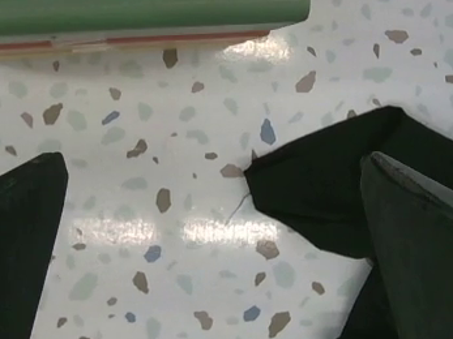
Operator: how far is the black cloth at 349,185 off the gripper centerline, left or right? No need to be exact. Answer in a sentence.
Robot: With respect to the gripper tips, the lateral displacement of the black cloth at 349,185 is 112 mm to the right.
Operator: How much approach distance remains between the fingertips and the black cloth at 349,185? No need to be exact. Answer in a sentence.
Robot: To be level with the black cloth at 349,185, the gripper must still advance 136 mm.
